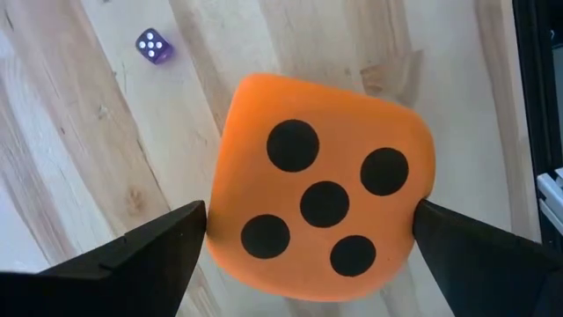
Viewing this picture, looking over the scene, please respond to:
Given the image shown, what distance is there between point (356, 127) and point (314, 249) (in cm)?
4.3

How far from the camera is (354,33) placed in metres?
0.15

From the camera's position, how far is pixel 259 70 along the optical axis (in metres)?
0.15

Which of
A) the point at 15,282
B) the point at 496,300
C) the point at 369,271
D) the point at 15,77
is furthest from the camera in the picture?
the point at 15,77

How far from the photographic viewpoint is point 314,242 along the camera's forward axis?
0.311 feet

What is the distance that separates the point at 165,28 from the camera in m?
0.15

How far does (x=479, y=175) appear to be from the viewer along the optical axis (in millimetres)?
176

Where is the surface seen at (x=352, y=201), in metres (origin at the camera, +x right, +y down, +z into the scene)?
(0.022, 0.013, 0.093)

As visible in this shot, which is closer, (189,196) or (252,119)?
(252,119)

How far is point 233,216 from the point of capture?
0.306 feet

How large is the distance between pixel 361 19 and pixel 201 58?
0.286 feet

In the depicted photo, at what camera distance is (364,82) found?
0.16 m

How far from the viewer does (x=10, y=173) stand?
0.529 feet

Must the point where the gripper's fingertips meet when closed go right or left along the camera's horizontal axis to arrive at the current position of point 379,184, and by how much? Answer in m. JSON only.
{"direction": "right", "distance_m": 0.021}

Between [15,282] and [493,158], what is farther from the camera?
[493,158]

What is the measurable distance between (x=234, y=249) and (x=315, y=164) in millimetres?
39

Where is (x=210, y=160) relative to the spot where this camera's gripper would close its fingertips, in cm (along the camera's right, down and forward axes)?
(-5.2, -1.9, 5.6)

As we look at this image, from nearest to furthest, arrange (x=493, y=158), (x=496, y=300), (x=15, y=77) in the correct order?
(x=496, y=300), (x=15, y=77), (x=493, y=158)

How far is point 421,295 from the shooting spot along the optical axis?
197mm

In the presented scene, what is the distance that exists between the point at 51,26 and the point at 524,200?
293mm

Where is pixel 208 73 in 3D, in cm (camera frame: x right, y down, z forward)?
(-4.0, -4.7, 15.3)

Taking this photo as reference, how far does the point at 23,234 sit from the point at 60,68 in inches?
4.08

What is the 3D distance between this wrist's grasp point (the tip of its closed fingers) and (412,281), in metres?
0.13

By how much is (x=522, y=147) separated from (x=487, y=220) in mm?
50

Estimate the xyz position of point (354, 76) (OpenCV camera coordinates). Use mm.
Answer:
(39, -47, 157)

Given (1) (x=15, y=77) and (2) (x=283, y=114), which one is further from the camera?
(1) (x=15, y=77)

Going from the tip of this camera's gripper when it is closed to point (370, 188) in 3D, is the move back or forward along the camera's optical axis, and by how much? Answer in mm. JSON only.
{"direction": "back", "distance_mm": 17}
